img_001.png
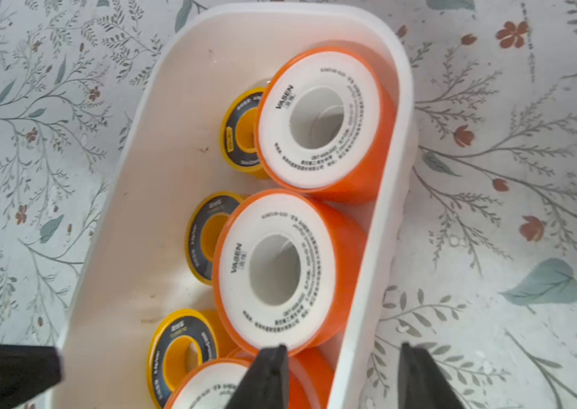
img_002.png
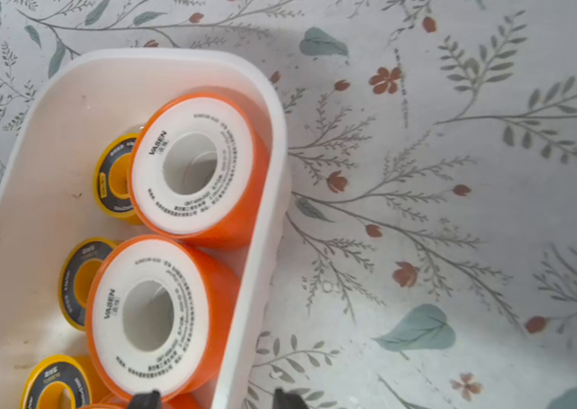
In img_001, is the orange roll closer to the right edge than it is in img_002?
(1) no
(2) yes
2
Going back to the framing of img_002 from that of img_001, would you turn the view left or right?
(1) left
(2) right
2
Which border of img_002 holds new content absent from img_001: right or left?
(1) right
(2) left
1
